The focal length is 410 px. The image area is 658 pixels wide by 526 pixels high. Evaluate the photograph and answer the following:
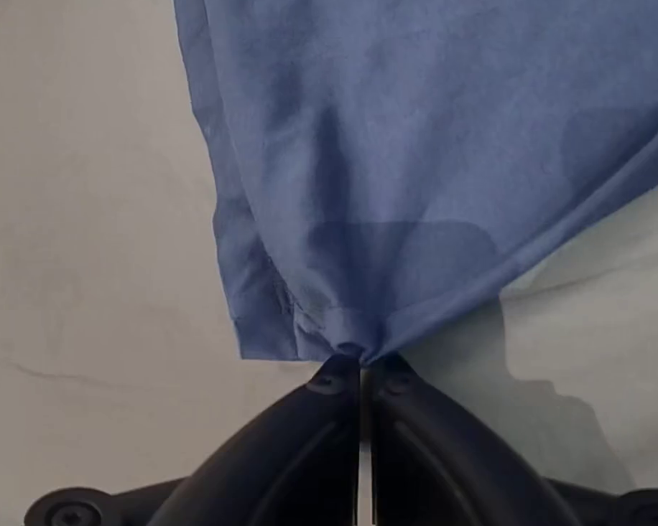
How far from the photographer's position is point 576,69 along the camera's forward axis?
4.06 inches

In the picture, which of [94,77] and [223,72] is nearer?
[223,72]

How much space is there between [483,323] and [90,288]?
16.1 centimetres

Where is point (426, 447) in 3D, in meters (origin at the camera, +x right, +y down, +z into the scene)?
(0.018, 0.038, 0.076)

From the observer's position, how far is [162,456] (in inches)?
5.54

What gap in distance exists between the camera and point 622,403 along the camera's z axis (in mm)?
103

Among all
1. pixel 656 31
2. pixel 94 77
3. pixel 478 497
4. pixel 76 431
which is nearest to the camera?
pixel 478 497

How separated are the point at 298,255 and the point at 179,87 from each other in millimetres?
101

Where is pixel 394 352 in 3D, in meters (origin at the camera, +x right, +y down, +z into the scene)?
(0.018, 0.026, 0.117)

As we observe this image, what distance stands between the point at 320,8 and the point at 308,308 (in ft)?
0.368

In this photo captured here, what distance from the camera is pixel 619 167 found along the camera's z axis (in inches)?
3.96

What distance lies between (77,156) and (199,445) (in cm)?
15.5

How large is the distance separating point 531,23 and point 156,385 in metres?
0.188

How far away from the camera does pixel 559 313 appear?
112mm

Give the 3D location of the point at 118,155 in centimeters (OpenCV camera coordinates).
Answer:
(-10.0, -4.6, 17.1)

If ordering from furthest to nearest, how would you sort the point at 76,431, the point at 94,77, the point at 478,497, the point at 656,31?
the point at 94,77
the point at 76,431
the point at 656,31
the point at 478,497

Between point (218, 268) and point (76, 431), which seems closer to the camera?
point (218, 268)

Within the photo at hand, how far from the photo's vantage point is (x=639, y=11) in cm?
9.6

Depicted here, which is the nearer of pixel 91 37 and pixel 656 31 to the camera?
pixel 656 31

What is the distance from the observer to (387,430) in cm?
9.1

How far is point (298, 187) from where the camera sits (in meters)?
0.125

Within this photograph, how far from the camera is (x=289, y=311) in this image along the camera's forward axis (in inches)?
5.08

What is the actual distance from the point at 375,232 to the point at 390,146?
0.027m
